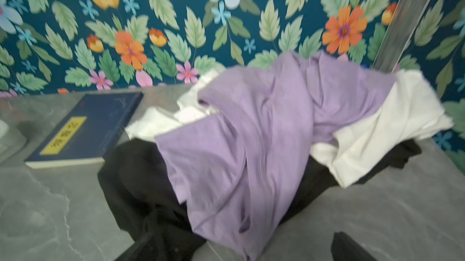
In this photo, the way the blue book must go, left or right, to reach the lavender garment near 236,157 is right.
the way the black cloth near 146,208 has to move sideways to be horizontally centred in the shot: right.
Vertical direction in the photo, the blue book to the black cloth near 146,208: down.
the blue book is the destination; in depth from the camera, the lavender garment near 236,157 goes farther
